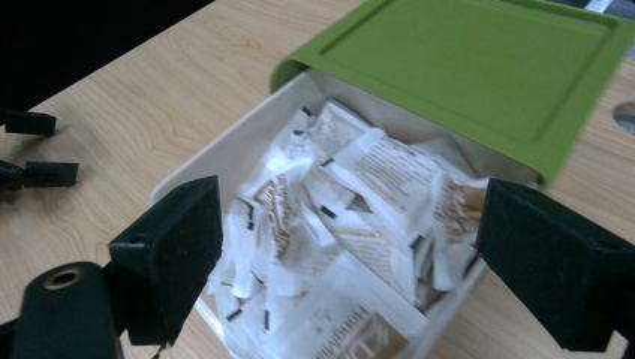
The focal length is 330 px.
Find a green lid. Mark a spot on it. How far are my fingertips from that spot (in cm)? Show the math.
Where the fingertips would meet: at (342, 204), depth: about 11.2 cm
Green lid: at (496, 66), depth: about 16.2 cm
Forward = object depth - fingertip depth = 16.2 - 11.2 = 5.0 cm
Right of the fingertips: about 8.2 cm
Down from the fingertips: about -6.6 cm
Total distance = sqrt(forward^2 + right^2 + down^2) = sqrt(5.0^2 + 8.2^2 + (-6.6)^2) = 11.7 cm
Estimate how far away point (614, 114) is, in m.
0.30
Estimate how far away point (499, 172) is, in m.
0.16
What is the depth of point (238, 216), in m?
0.20
